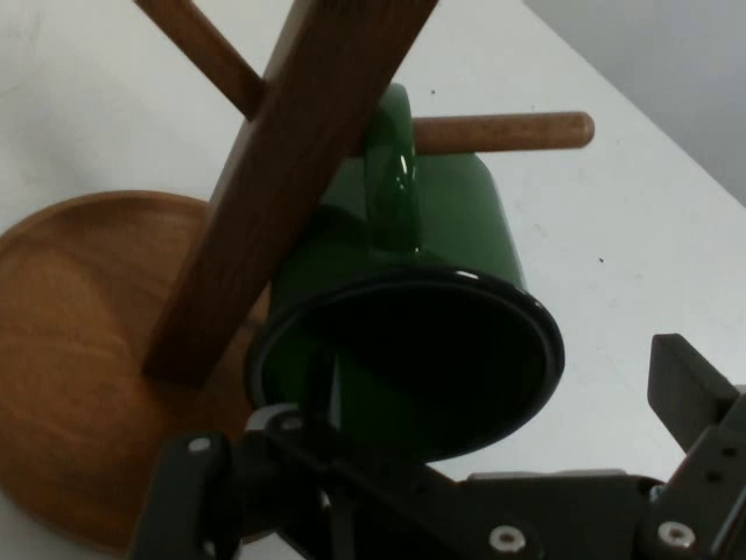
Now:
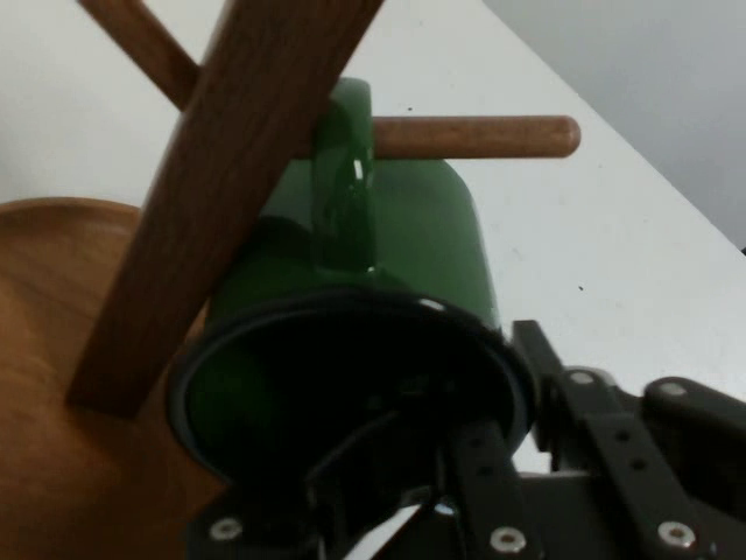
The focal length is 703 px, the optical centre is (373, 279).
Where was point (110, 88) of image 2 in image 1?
[156, 86]
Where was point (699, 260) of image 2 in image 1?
[718, 230]
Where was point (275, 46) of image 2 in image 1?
[334, 65]
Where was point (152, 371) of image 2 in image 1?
[219, 344]
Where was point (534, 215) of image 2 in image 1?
[555, 191]
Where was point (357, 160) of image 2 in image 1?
[402, 156]
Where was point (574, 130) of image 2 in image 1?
[588, 124]
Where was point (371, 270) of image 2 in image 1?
[417, 250]
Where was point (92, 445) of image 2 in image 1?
[167, 410]
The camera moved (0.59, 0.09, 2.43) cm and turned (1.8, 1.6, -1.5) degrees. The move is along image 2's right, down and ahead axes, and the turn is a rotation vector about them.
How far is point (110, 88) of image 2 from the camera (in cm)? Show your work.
In image 1: (156, 86)
Lens distortion: small
Corrected for the turn = (156, 86) rotated by (-1.8, -1.6, 1.5) degrees = (141, 102)
Shift in x = 141 − 110 = 31 px
Pixels from centre = 141 − 373 = -232 px
Depth = (focal length × move right − pixels from centre × move ahead) ÷ shift = (703 × 0.59 − (-232) × 2.43) ÷ 31 = (414.77 − (-563.76)) ÷ 31 = 978.53 ÷ 31 = 31.6 cm
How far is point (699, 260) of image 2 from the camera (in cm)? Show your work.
In image 1: (718, 230)
Lens distortion: small
Corrected for the turn = (718, 230) rotated by (-1.8, -1.6, 1.5) degrees = (694, 261)
Shift in x = 694 − 699 = -5 px, too small to triangulate
Estimated depth ≈ 53.9 cm
